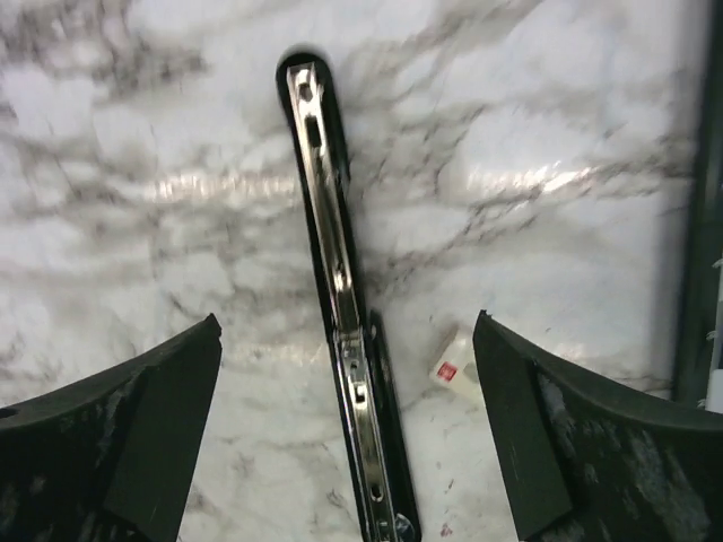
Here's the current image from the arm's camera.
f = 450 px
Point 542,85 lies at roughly 22.6 cm from the camera.
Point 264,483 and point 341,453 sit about 5.4 cm from each other.
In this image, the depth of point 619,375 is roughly 24.3 cm.
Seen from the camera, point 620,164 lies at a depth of 22.7 cm.
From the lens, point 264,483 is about 27.5 cm away.
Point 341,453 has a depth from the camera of 26.6 cm.
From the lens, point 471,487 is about 26.1 cm away.
